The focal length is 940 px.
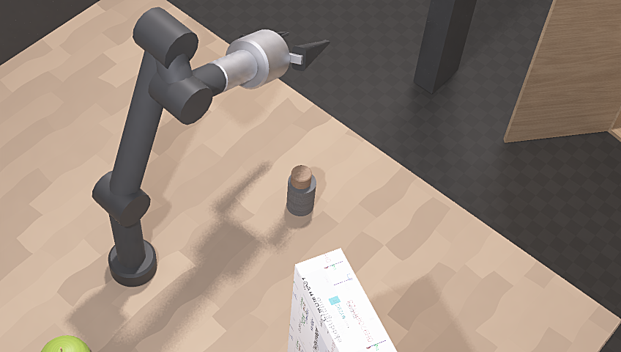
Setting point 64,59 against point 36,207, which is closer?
point 36,207

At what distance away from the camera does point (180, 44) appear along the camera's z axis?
3.743 feet

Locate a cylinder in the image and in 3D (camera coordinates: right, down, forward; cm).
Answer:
(301, 177), at (-1.4, 0.2, 147.8)

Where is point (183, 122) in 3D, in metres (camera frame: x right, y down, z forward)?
(-0.158, -0.066, 1.169)

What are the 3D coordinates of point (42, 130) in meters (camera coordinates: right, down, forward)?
(-0.458, -0.078, 1.613)

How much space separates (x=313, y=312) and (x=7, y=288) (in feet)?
1.91

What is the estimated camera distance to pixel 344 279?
1.08m

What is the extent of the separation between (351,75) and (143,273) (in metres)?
1.51

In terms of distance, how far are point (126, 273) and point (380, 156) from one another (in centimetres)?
48.2

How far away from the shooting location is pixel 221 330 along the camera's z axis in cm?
141.0

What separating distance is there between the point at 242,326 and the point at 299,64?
0.40 metres

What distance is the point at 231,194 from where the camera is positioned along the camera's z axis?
155.7 cm

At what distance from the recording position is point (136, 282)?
4.698ft

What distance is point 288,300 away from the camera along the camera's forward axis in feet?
4.75

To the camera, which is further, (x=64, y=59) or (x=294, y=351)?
(x=64, y=59)

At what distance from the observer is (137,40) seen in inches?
45.61

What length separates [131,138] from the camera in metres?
1.23

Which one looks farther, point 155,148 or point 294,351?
point 155,148
